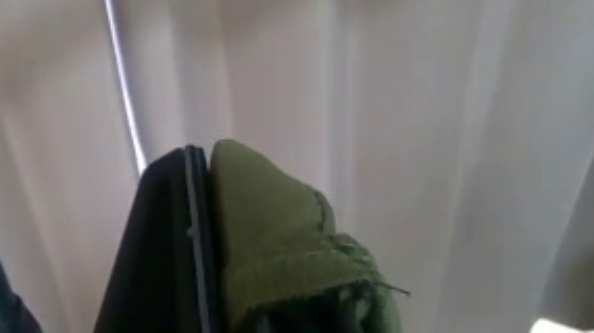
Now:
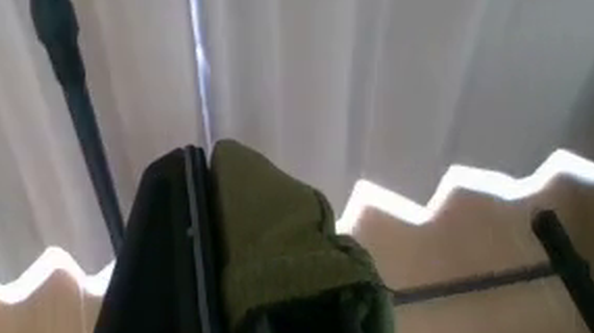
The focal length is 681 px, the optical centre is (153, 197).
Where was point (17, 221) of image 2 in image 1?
out of view
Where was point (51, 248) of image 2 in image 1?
out of view
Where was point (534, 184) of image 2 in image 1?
out of view
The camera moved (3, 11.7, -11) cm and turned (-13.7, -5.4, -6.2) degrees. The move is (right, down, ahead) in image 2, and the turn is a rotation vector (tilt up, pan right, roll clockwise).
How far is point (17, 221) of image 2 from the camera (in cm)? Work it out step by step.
In image 1: out of view, so can't triangulate
Estimated depth ≈ 120.4 cm
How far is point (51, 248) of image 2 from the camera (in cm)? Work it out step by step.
In image 1: out of view, so can't triangulate
Estimated depth ≈ 129.6 cm
